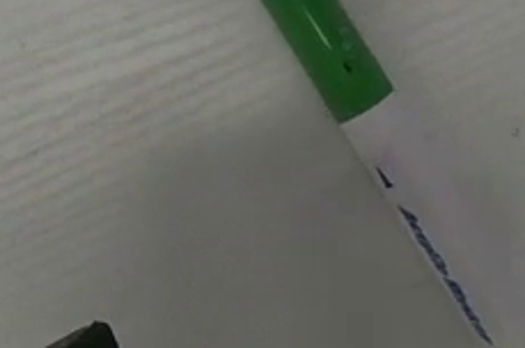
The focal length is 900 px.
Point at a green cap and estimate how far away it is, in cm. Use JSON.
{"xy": [310, 19], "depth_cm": 16.6}
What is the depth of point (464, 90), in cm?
18.2
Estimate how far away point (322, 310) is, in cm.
19.0
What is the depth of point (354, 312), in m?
0.19
